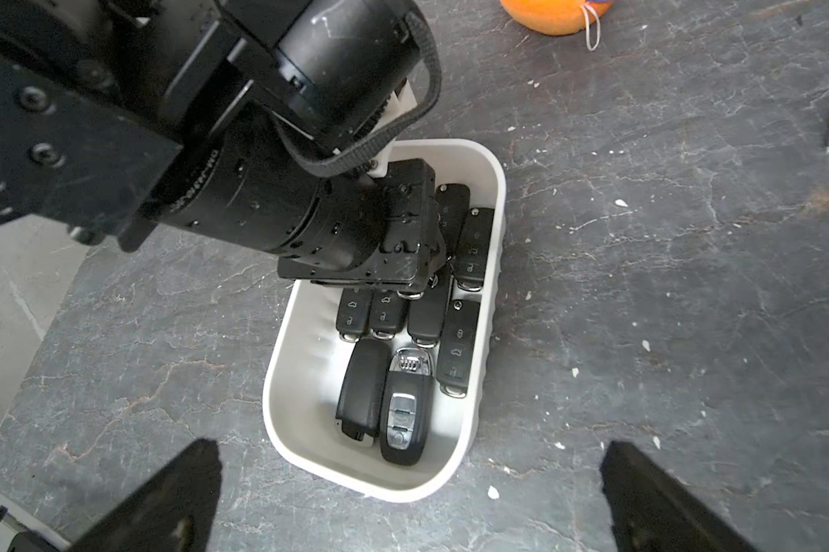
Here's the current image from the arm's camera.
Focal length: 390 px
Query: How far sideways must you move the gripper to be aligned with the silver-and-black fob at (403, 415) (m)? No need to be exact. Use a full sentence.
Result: For the fingers to line up with the silver-and-black fob at (403, 415), the hand should shift 0.01 meters left.
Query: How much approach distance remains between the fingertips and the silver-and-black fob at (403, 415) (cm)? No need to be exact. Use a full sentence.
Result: The along-axis distance from the fingertips to the silver-and-black fob at (403, 415) works out to 15 centimeters.
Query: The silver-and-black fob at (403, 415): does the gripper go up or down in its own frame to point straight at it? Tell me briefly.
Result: It's down in the gripper's frame.
